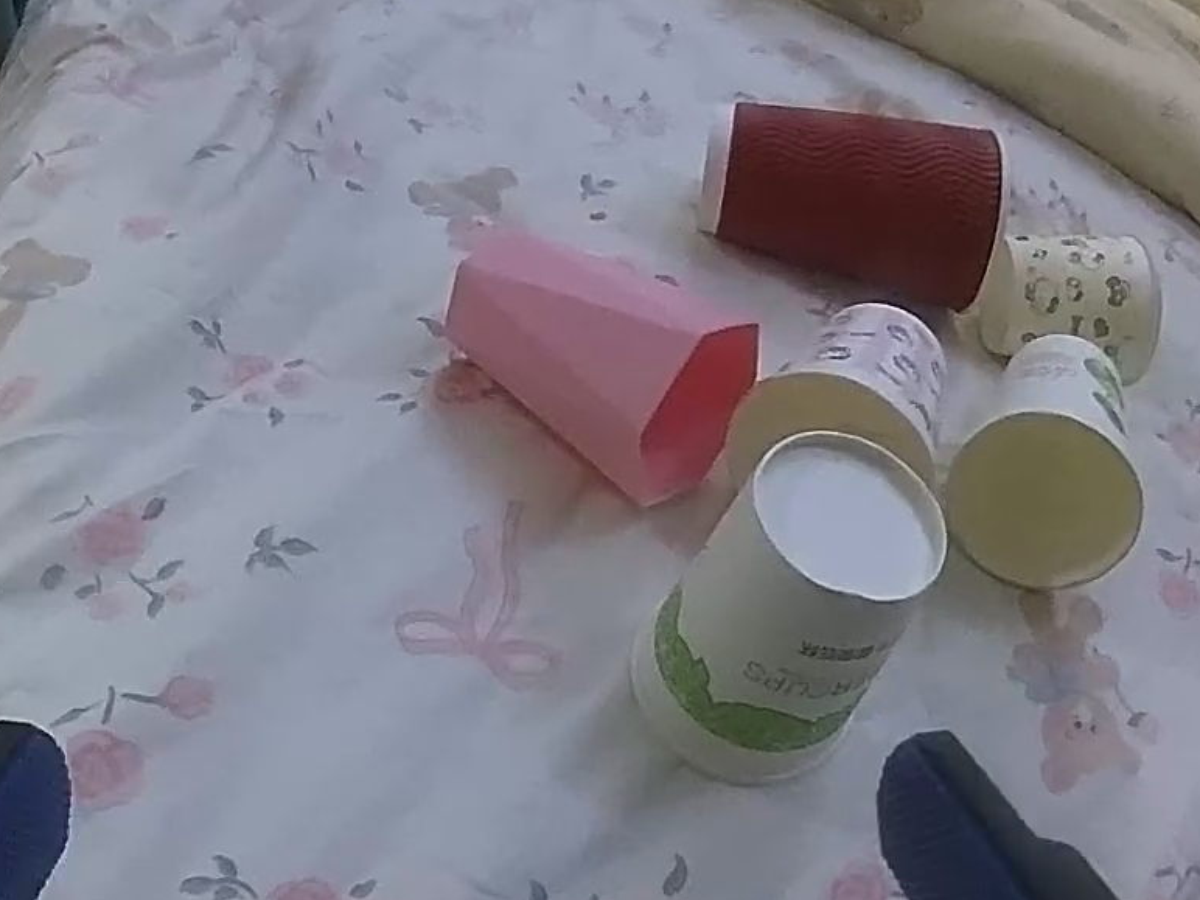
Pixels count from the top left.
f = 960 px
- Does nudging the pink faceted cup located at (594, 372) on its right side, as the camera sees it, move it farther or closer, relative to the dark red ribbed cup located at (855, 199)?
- farther
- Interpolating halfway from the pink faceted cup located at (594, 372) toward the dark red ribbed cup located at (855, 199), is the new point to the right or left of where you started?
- right
